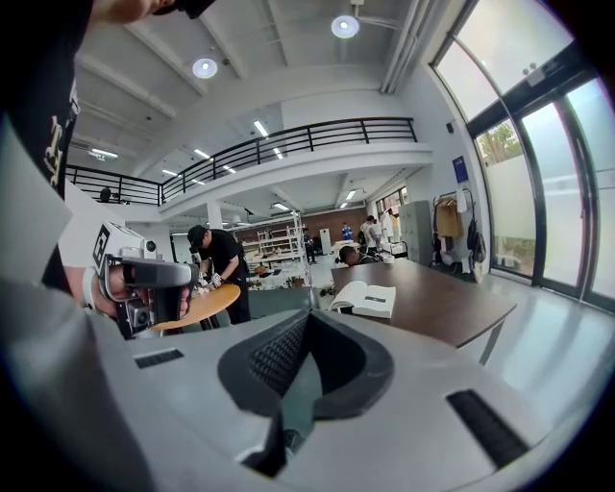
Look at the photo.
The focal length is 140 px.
Operator: What distance separates the spot at pixel (223,190) from the camera, in centimetres?
Robot: approx. 315 cm
Operator: At which pixel can you see a book, and how far away, in centimetres? Answer "missing" if you can't see it.
Robot: (365,298), 70 cm
